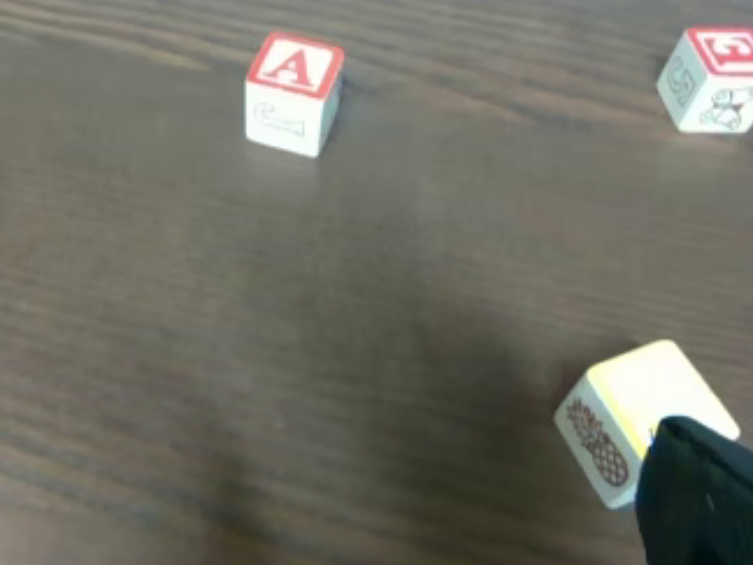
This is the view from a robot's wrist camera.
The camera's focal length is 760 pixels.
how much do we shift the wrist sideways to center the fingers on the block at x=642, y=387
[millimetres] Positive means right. 95
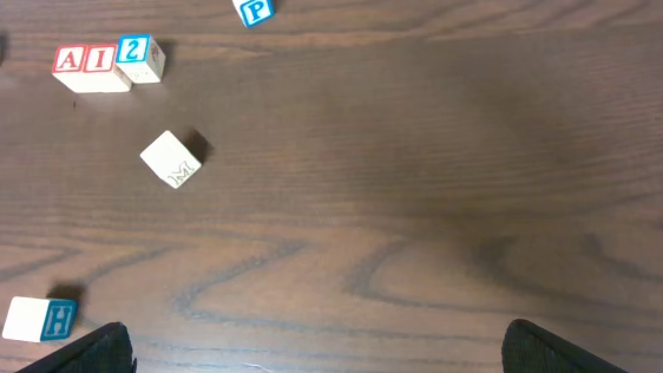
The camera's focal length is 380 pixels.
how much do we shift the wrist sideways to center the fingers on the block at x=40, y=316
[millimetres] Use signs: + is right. -202
